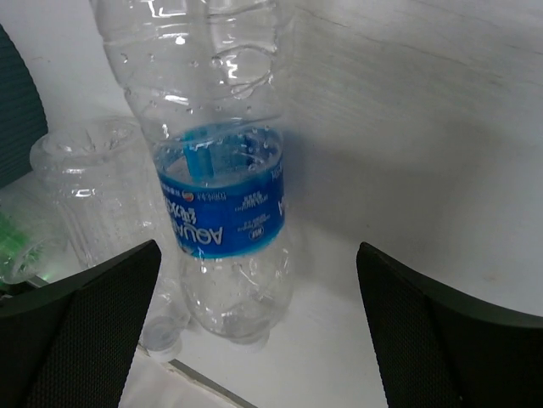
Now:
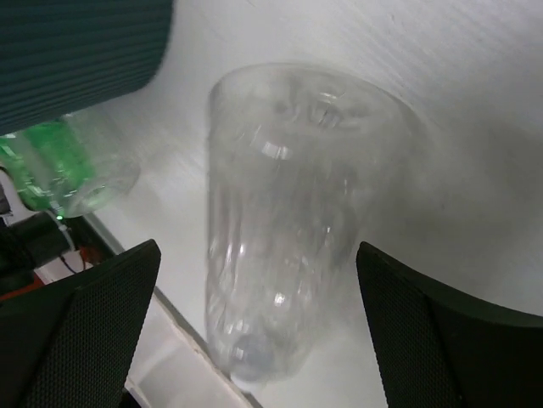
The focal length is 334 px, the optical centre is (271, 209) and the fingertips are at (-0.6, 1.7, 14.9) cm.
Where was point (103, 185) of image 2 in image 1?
[39, 246]
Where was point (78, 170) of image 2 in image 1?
[10, 240]
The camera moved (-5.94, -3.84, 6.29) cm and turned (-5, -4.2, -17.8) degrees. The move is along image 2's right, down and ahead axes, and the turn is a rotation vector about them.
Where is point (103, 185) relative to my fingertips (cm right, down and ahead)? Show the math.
In image 1: (39, 246)
Lens distortion: small
Without the rotation = (39, 246) rotated by (5, 4.2, 17.8) degrees = (77, 150)
Parallax in y = 150 − 185 = -35 px
Pixels from centre = 150 − 209 = -59 px
Depth = (focal length × move down − pixels from centre × move ahead) / parallax = (334 × (-3.84) − (-59) × 6.29) / (-35) = (-1282.56 − (-371.11)) / (-35) = -911.45 / (-35) = 26.0 cm
Right of the camera ≈ -13.3 cm
Down from the camera ≈ -1.8 cm
From the fingertips = (right, down, depth) − fingertips = (-13.3, -1.8, 26.0) − (-0.6, 1.7, 14.9) = (-12.7, -3.5, 11.1) cm
Is that point where the fingertips would close? no
